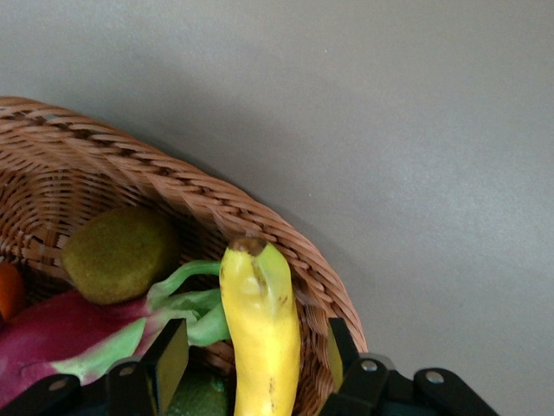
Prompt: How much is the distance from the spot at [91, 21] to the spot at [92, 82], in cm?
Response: 4.3 centimetres

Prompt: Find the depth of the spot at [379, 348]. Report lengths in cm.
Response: 24.9 centimetres

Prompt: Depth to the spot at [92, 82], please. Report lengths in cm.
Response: 24.5 centimetres

